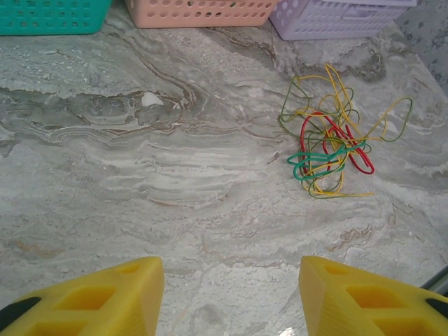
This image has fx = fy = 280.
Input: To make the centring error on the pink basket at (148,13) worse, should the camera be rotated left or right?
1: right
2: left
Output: 1
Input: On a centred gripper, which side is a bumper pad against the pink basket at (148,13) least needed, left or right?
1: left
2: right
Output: 2
